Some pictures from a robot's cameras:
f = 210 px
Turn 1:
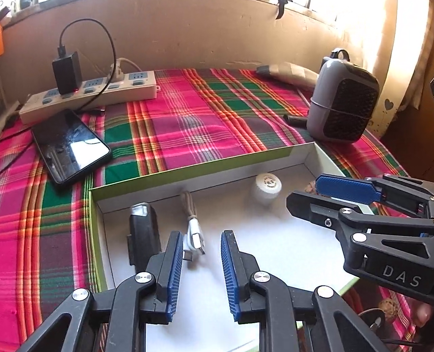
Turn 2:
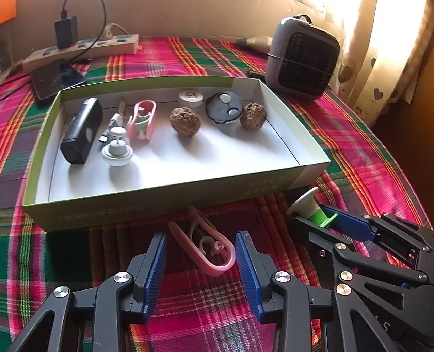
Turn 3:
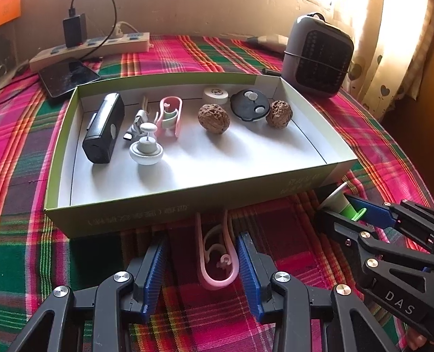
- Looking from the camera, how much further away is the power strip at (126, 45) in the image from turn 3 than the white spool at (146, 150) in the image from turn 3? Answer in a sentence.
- From the viewpoint, the power strip at (126, 45) in the image from turn 3 is farther than the white spool at (146, 150) in the image from turn 3 by approximately 0.159 m.
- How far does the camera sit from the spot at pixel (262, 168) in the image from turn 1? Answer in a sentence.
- The photo places the spot at pixel (262, 168) in the image from turn 1 at a depth of 0.221 m.
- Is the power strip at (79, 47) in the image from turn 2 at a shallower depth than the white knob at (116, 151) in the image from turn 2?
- no
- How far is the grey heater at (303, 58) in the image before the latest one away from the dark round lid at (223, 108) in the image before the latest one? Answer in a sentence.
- As the crow flies, the grey heater at (303, 58) in the image before the latest one to the dark round lid at (223, 108) in the image before the latest one is 0.175 m.
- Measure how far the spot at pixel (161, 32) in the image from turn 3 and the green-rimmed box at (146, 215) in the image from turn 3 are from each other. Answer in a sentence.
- The direct distance between the spot at pixel (161, 32) in the image from turn 3 and the green-rimmed box at (146, 215) in the image from turn 3 works out to 0.527 m.
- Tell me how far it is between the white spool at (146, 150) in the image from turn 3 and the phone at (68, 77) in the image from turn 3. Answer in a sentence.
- The actual distance between the white spool at (146, 150) in the image from turn 3 and the phone at (68, 77) in the image from turn 3 is close to 0.218 m.
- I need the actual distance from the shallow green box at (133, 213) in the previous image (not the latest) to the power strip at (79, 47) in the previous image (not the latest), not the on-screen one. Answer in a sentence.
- A string stretched from the shallow green box at (133, 213) in the previous image (not the latest) to the power strip at (79, 47) in the previous image (not the latest) would measure 0.376 m.
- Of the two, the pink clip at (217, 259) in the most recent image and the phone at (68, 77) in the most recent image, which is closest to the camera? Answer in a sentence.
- Checking the pink clip at (217, 259) in the most recent image against the phone at (68, 77) in the most recent image, the one with less depth is the pink clip.
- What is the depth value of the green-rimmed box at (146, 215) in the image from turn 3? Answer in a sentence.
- The range from the camera to the green-rimmed box at (146, 215) in the image from turn 3 is 0.113 m.
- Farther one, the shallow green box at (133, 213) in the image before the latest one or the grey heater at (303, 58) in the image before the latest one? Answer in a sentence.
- In terms of distance to the camera, between the shallow green box at (133, 213) in the image before the latest one and the grey heater at (303, 58) in the image before the latest one the larger belongs to the grey heater.
